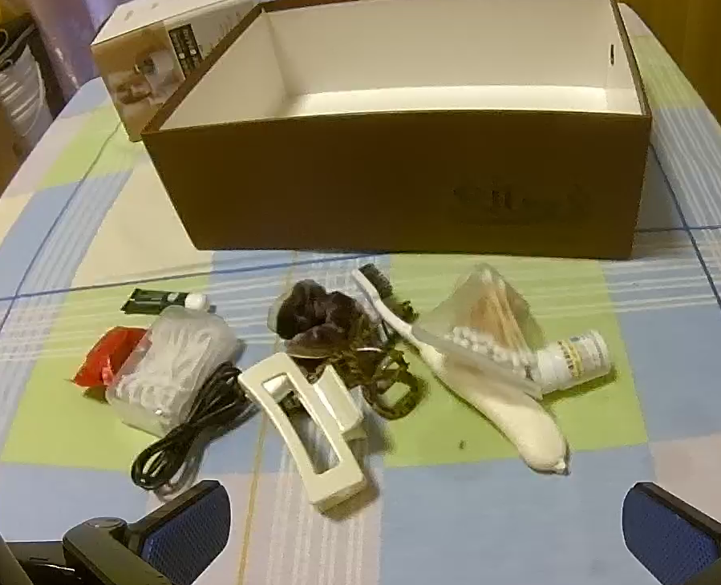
Input: Calculate the distance from the cloth at (x=710, y=366) to the spot at pixel (x=143, y=120). I need it in metres.
Output: 0.60
Input: Find the distance between the cloth at (x=710, y=366) and the camera. I need it in metres.
Output: 0.32
Input: What's the depth to the spot at pixel (x=545, y=364) in metres?
Output: 0.32
Input: Give the depth of the spot at pixel (x=449, y=465) relative to the camera. I need it in metres.
Output: 0.31
Input: How far does the camera sit from the spot at pixel (x=460, y=526) in metres?
Output: 0.29
